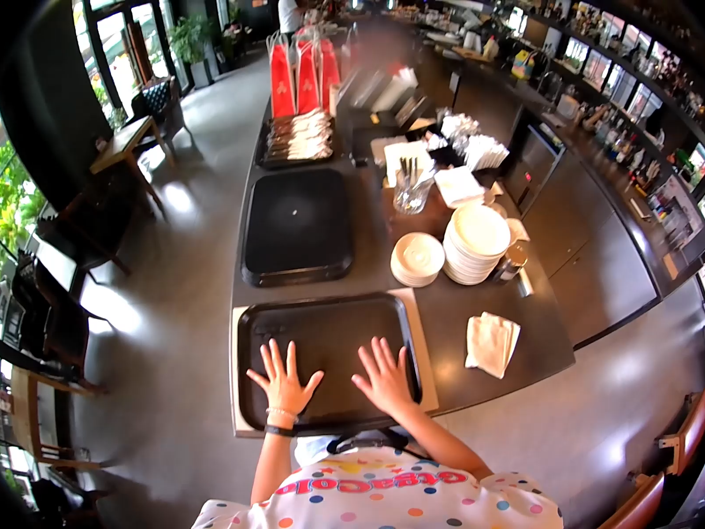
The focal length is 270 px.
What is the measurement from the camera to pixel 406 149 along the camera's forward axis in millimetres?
732

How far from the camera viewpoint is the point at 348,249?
0.690 m

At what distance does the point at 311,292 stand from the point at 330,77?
36.85 inches

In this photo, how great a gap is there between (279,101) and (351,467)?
1.301 m

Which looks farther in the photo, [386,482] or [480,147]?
[480,147]

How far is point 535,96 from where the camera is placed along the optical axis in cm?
157.1

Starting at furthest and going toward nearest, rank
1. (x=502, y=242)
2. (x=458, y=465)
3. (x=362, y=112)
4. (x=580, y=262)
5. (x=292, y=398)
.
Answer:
1. (x=580, y=262)
2. (x=362, y=112)
3. (x=502, y=242)
4. (x=292, y=398)
5. (x=458, y=465)

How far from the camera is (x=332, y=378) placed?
0.544 metres

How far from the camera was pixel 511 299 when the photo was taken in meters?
0.638

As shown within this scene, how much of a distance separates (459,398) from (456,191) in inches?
19.08

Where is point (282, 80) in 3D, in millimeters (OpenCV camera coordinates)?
(-314, -803, 951)

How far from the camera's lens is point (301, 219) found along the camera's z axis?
2.354ft

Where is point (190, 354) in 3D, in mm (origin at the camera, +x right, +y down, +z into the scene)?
(-1027, 553, 1412)

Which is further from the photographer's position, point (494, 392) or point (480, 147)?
point (480, 147)

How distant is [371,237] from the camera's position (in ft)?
2.346

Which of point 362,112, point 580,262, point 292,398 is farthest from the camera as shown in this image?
point 580,262

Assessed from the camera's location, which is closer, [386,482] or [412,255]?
[386,482]

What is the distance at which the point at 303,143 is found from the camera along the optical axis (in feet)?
3.078

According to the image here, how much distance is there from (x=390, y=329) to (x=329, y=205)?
0.383m

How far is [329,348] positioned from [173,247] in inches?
74.89

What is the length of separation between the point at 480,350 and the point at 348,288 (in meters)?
0.345

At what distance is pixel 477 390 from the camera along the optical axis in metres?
0.511

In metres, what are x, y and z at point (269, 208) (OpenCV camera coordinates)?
(-0.238, -0.160, 0.737)
